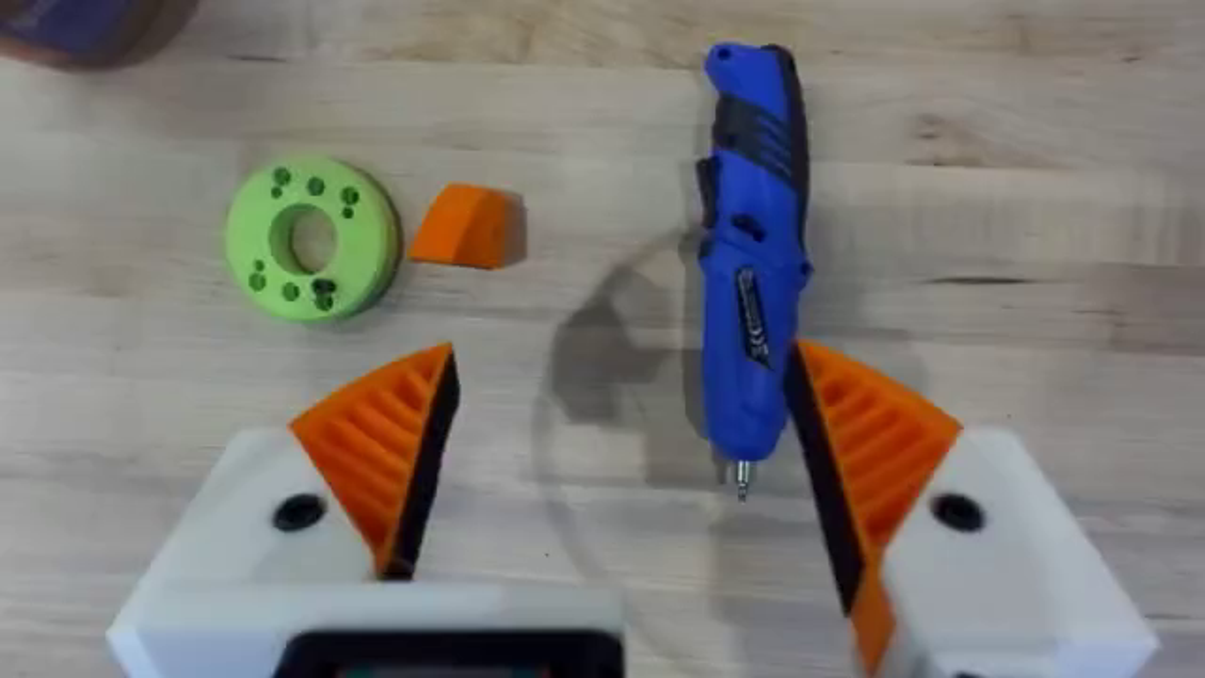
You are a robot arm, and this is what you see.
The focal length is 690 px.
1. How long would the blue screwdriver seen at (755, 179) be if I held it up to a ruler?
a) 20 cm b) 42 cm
a
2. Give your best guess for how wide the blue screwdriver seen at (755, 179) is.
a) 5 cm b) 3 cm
a
